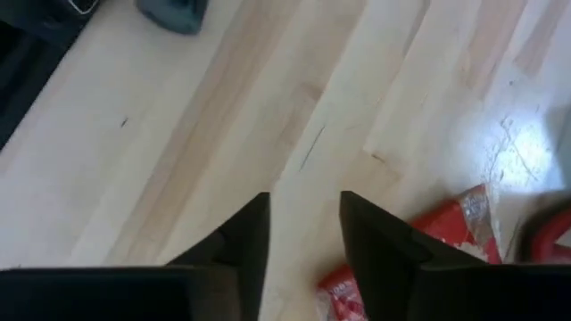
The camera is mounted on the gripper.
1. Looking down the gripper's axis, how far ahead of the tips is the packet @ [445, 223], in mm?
~90 millimeters
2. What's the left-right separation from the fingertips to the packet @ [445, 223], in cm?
11.0 centimeters right
